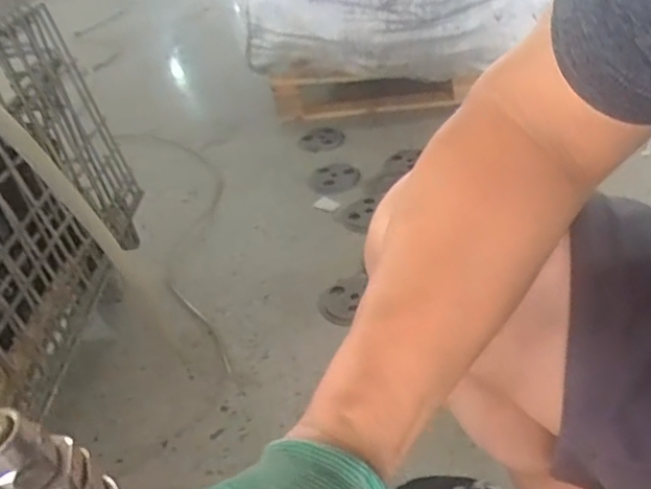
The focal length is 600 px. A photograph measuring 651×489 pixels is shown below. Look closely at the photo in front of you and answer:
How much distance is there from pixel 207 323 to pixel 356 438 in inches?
34.06

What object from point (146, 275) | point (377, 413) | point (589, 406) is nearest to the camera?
point (377, 413)

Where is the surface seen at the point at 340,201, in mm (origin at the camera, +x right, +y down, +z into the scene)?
(34, -97, 1338)

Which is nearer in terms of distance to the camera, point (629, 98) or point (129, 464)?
point (629, 98)

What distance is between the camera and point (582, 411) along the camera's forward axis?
0.385 meters

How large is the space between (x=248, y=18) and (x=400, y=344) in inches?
56.20

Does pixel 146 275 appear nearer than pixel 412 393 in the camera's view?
No

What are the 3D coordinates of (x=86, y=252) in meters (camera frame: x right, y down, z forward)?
(-0.361, 0.012, 0.929)

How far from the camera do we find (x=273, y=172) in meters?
1.496

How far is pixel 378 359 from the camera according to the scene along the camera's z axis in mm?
272

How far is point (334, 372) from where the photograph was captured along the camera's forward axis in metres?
0.280

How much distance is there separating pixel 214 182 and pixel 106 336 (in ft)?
1.770

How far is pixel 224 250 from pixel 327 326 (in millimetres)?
330

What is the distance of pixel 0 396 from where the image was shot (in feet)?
2.404

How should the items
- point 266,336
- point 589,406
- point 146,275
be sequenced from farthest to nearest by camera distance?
1. point 146,275
2. point 266,336
3. point 589,406

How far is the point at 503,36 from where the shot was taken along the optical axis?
136.0cm

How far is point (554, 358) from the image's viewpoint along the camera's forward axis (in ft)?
1.282

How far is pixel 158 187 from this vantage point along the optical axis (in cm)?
145.3

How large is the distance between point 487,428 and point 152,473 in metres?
0.582

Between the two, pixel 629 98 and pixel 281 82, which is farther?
pixel 281 82

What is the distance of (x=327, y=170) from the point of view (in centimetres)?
145.9

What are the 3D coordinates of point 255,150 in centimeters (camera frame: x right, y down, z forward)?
(-19.0, -25.4, 164.0)

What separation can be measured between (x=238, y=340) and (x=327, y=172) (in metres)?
0.549
